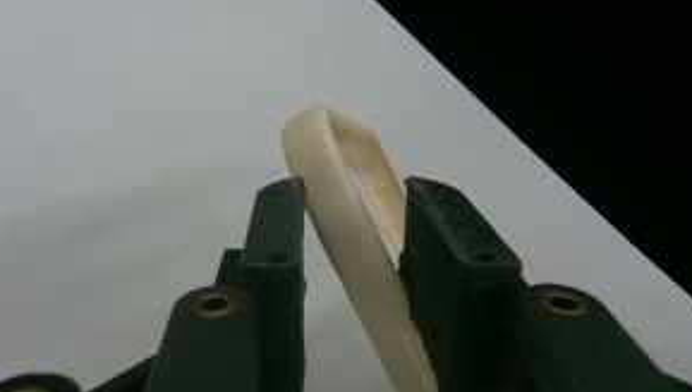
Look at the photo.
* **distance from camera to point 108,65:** 11.2 in
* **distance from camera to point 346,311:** 10.2 in
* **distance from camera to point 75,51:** 11.0 in
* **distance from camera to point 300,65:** 14.9 in
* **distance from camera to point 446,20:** 39.6 in
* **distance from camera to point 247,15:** 15.3 in
